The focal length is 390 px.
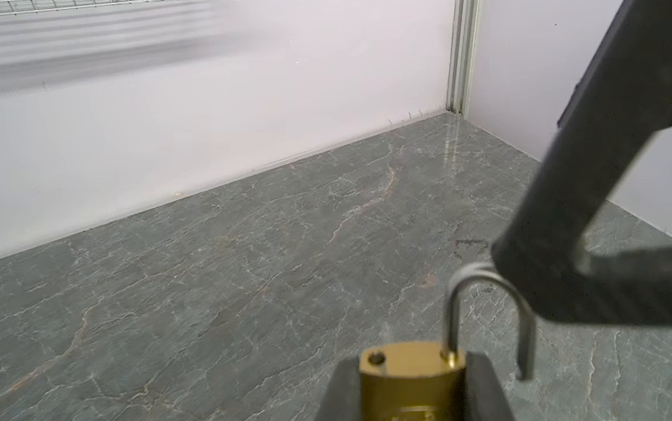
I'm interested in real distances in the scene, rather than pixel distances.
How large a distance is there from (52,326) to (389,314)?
325 millimetres

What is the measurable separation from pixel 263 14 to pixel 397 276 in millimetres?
385

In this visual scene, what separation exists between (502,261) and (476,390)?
2.7 centimetres

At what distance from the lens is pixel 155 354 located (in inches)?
16.22

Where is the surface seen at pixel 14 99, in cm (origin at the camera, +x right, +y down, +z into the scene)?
(-34.7, -12.0, 49.3)

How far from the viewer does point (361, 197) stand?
562mm

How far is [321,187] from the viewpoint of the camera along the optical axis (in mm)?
588

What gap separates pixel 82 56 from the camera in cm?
49.9

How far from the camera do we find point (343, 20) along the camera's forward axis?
61.0 centimetres

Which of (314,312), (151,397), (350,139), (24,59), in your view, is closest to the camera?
(151,397)

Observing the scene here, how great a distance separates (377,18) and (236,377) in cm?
52.7

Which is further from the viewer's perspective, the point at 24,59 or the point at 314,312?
the point at 24,59

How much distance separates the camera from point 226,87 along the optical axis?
1.915 feet

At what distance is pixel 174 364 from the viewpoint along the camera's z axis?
0.401 m

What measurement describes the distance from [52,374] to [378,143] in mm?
475

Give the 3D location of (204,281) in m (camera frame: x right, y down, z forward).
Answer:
(-0.136, 0.068, 0.471)

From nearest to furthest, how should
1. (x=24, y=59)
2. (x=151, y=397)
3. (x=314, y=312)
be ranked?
(x=151, y=397) < (x=314, y=312) < (x=24, y=59)

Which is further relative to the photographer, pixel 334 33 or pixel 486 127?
pixel 486 127

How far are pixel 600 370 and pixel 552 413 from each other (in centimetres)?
6.7

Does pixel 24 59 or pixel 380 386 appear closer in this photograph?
pixel 380 386

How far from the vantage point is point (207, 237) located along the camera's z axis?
1.728 ft

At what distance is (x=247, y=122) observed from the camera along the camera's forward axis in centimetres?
62.1

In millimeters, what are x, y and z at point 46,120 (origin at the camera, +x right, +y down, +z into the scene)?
(-328, -102, 516)
